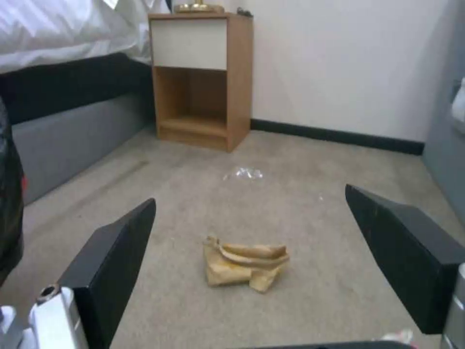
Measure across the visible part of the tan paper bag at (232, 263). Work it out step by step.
Actual size ≈ 16.6 cm
Edges: (205, 260), (282, 270)
Apparent size = √((282 - 205)² + (270 - 260)²) = 78 px
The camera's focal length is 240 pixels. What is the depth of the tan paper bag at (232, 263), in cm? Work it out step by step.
Distance from the camera = focal length × actual size / apparent size = 240 × 16.6 / 78 = 51.1 cm
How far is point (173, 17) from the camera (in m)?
0.995
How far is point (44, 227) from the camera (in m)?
0.663
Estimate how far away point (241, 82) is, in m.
1.145
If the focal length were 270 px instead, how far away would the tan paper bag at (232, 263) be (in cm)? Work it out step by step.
Distance from the camera = focal length × actual size / apparent size = 270 × 16.6 / 78 = 57.5 cm
